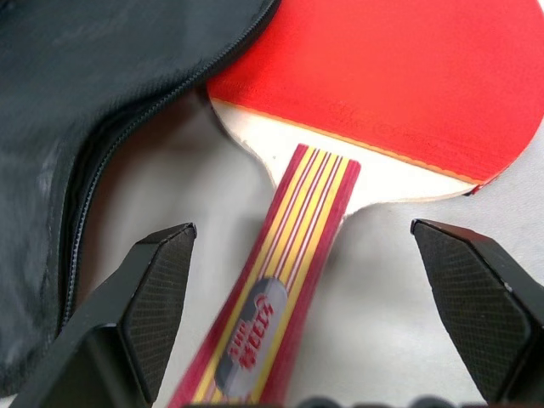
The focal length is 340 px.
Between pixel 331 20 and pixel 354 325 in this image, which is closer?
pixel 354 325

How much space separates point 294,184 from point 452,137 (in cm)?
7.8

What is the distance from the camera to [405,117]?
0.16m

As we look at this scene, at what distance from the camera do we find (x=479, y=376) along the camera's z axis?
73 mm

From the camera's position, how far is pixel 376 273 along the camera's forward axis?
0.444 feet

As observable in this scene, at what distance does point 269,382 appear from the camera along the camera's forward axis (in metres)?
0.11

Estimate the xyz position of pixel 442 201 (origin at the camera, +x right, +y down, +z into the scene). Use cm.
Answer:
(7.8, -0.1, 14.9)

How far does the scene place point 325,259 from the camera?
0.13 m

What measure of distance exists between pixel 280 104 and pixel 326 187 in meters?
0.05

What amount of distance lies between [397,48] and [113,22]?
149 mm

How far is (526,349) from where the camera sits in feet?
0.20

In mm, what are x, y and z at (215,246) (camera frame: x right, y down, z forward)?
(-22, 18, 142)

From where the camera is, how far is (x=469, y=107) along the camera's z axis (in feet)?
0.52

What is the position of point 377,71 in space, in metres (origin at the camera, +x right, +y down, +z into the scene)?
(0.056, -0.067, 0.168)

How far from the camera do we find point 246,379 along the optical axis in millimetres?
108

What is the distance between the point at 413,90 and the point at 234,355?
0.472ft

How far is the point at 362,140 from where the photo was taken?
153mm

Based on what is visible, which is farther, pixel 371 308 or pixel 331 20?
pixel 331 20

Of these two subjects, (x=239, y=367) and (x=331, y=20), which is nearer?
(x=239, y=367)

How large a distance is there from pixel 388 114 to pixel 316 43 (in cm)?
5.5

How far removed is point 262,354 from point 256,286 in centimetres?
2.2
